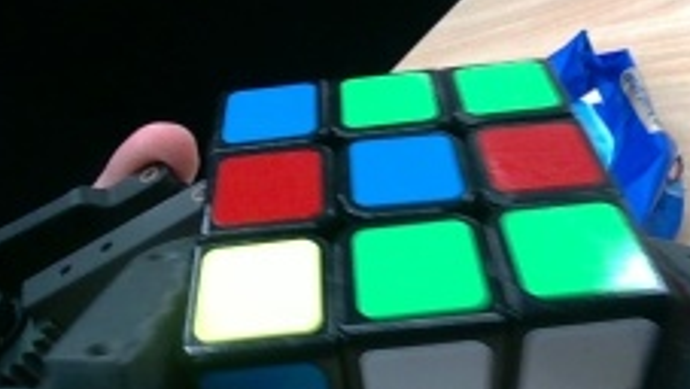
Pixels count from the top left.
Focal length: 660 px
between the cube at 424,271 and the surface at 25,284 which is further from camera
The surface at 25,284 is farther.
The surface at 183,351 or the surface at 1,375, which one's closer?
The surface at 183,351 is the nearer one.
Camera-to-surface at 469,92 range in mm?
Maybe 98 millimeters.
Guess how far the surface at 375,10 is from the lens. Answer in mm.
Estimated at 1370 millimeters.
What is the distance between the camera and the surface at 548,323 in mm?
It's 72 millimeters away.
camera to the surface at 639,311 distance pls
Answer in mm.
Looks like 71 millimeters.
